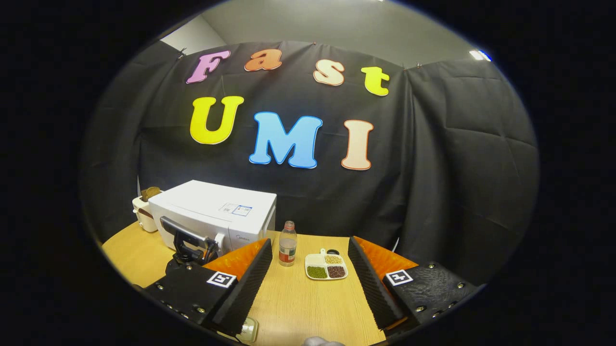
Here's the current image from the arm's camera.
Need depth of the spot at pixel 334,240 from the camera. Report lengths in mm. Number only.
663
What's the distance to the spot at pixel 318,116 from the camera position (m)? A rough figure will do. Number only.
0.72
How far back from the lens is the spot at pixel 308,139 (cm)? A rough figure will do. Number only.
72
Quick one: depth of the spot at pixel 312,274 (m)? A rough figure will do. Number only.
0.42
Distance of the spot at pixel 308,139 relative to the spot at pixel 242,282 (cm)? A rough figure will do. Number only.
72
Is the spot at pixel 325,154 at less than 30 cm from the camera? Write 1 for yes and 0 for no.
0
